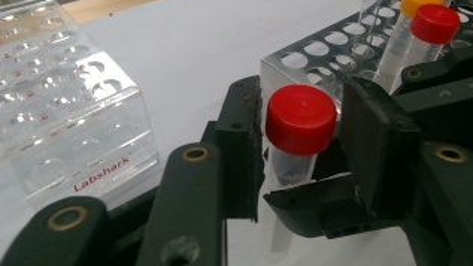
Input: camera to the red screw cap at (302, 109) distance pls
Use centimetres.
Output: 9.0
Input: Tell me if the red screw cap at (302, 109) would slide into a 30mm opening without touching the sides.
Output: Yes
